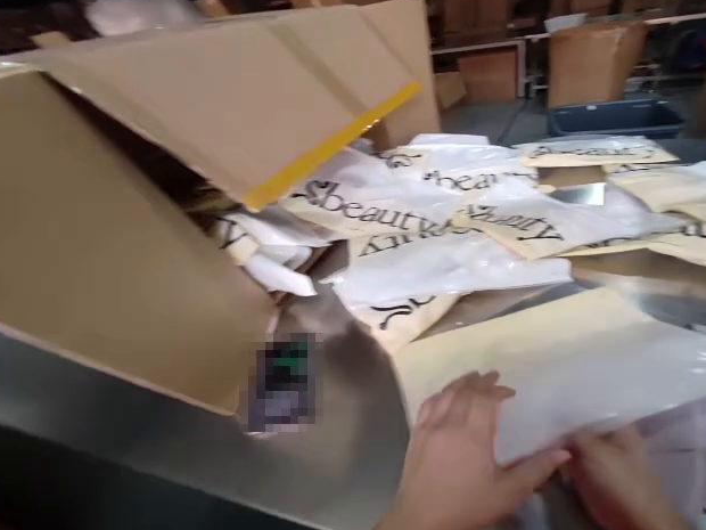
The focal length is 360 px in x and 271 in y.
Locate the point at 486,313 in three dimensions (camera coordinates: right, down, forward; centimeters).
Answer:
(21.5, 10.4, 54.8)

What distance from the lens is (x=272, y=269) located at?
1.954ft

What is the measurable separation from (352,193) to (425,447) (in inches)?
25.04

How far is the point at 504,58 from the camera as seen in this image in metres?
3.299

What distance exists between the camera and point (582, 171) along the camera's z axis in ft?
2.564

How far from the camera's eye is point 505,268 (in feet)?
1.714

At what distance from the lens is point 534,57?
3.220m

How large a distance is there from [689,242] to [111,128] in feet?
2.457

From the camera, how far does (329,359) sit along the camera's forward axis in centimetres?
69.5

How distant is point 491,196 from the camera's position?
771 millimetres

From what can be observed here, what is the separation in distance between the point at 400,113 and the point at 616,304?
821mm

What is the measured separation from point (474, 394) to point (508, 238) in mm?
370

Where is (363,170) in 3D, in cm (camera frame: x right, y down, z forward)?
(2.8, -27.7, 79.8)

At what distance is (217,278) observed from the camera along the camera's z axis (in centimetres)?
53.9

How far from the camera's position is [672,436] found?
28.0 cm

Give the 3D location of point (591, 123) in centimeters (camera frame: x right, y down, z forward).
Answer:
(96.3, -76.4, 128.1)

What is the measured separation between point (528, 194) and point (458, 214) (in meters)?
0.172

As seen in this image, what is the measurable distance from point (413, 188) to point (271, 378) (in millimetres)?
568
